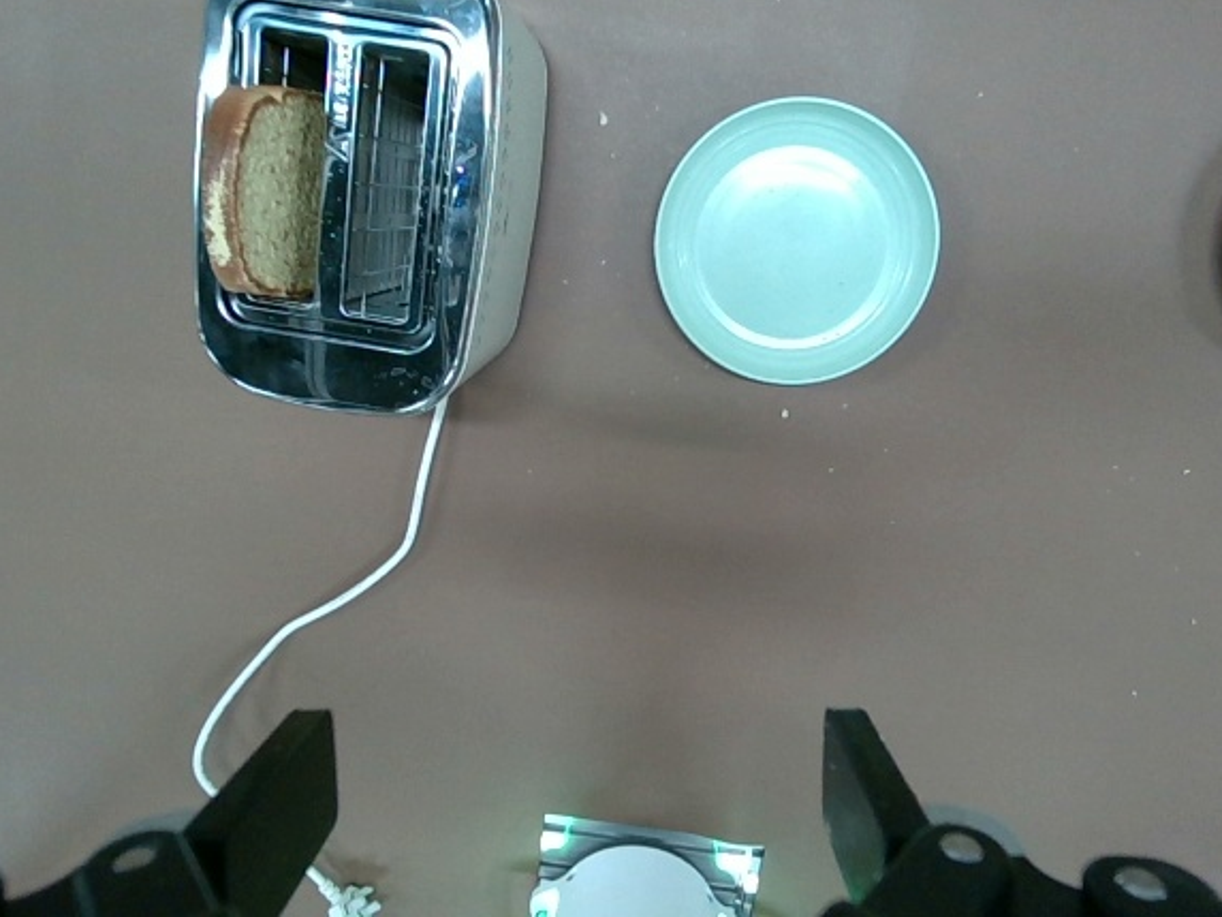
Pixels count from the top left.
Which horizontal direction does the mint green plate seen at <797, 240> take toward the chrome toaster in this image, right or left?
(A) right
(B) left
B
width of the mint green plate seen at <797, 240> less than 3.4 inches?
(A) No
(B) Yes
A
